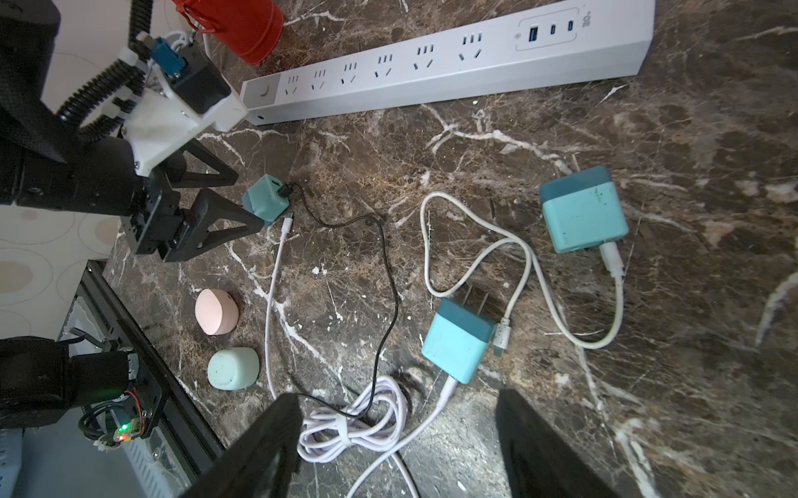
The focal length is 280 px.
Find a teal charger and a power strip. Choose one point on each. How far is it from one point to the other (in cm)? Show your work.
Teal charger: at (583, 211), depth ≈ 17.9 cm
Power strip: at (566, 42), depth ≈ 19.7 cm
Difference across the image ≈ 11.4 cm
Depth difference = 19.7 - 17.9 = 1.8 cm
Distance = √(difference across the image² + depth difference²) = √(11.4² + 1.8²) = 11.5 cm
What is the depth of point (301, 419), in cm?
10.1
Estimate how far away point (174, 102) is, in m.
0.204
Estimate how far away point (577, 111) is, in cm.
21.5
